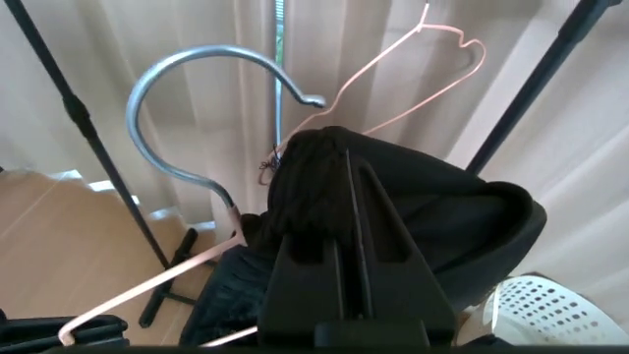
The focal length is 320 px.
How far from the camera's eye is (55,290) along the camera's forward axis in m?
1.164

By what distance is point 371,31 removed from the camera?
0.545 m

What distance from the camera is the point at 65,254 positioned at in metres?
1.256

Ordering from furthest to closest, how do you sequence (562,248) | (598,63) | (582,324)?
(582,324)
(562,248)
(598,63)

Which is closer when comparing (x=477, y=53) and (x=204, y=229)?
(x=477, y=53)

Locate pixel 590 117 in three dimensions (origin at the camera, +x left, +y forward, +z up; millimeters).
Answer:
(-484, 545, 101)

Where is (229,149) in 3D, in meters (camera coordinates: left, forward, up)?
(0.242, 0.922, 0.075)

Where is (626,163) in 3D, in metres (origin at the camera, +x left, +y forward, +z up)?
(-0.595, 0.593, 0.022)

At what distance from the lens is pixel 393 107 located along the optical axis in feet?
2.159

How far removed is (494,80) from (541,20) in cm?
10.2

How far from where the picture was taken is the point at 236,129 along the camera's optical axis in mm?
856

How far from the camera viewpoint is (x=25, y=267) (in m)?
1.203

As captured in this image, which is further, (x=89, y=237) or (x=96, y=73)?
(x=89, y=237)

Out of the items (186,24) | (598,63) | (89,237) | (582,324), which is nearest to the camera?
(598,63)

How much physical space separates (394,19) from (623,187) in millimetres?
579

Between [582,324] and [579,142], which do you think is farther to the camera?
[582,324]

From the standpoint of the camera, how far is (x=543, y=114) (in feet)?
1.935

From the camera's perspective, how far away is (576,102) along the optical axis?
543 millimetres

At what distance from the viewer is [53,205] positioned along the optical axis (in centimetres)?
139.4

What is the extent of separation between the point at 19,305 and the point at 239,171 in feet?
3.119

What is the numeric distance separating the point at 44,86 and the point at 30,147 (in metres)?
0.512

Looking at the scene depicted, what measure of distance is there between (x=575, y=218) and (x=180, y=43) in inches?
38.60

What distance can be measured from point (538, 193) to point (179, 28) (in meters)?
0.838
